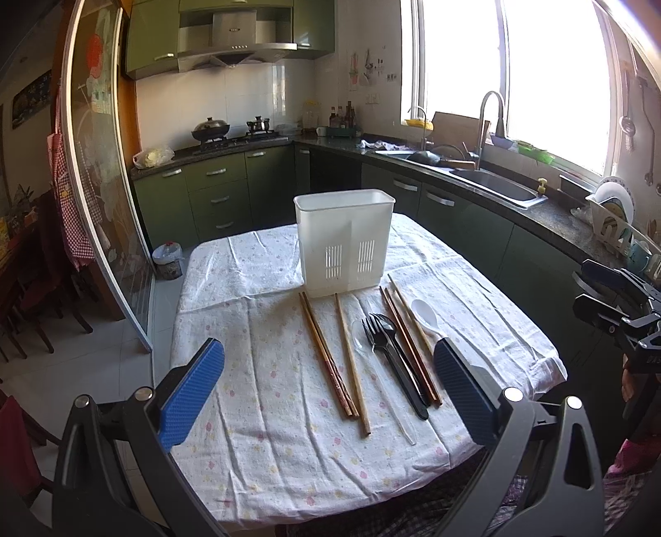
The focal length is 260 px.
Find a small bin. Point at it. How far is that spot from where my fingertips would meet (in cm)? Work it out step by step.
Where the fingertips would meet: at (327, 337), depth ≈ 13.1 cm
Small bin: at (343, 228), depth ≈ 35.7 cm
Ahead = object depth - fingertip depth = 35.7 - 13.1 = 22.6 cm
Right of the fingertips ≈ 2.1 cm
Down from the fingertips ≈ -9.5 cm
Distance = sqrt(ahead^2 + right^2 + down^2) = sqrt(22.6^2 + 2.1^2 + (-9.5)^2) = 24.6 cm
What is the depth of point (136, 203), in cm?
146.1
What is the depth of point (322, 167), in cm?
155.8
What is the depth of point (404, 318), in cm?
38.0
